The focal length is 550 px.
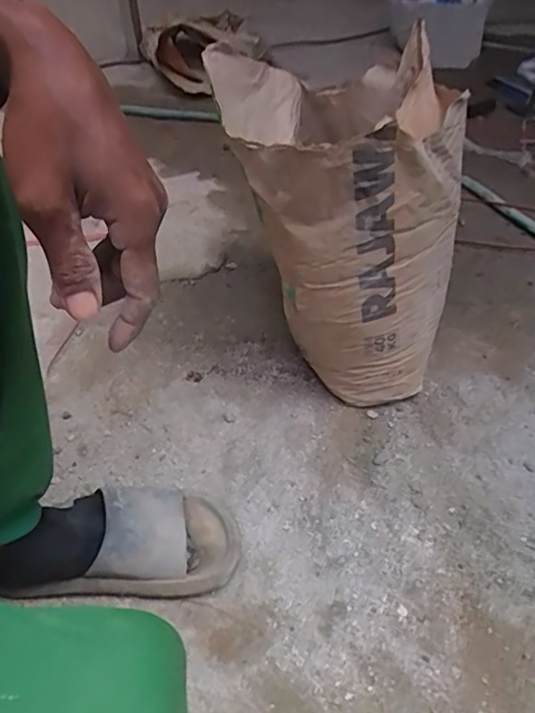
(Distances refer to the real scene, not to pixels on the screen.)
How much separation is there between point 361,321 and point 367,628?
0.340 m

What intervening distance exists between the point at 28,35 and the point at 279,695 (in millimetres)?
569

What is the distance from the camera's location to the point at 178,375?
0.807 metres

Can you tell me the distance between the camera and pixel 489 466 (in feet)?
2.354

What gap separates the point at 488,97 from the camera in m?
1.533

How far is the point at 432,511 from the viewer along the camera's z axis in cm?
66.9

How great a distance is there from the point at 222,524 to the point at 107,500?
0.129 meters

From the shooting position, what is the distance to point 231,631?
569 millimetres

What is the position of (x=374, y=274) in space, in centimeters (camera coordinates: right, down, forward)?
(12.3, -9.4, 63.2)

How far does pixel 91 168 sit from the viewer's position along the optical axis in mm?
292

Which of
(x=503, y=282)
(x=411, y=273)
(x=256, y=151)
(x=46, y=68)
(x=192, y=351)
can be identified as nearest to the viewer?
(x=46, y=68)

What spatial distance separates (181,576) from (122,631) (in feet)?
0.716

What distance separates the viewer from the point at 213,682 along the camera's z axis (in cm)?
53.8

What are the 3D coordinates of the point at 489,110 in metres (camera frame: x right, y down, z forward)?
(0.601, -0.666, 1.490)

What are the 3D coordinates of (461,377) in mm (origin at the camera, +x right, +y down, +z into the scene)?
(297, 32, 841)

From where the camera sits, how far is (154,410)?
759 millimetres

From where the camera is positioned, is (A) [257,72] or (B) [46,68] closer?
(B) [46,68]

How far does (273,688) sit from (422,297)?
1.537 feet

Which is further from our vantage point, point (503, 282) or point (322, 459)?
point (503, 282)

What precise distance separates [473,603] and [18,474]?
490 mm

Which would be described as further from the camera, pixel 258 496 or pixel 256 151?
pixel 258 496

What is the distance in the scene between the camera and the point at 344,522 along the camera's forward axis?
65.8 cm

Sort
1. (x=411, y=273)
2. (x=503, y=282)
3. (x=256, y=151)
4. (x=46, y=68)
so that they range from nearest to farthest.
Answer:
(x=46, y=68)
(x=256, y=151)
(x=411, y=273)
(x=503, y=282)
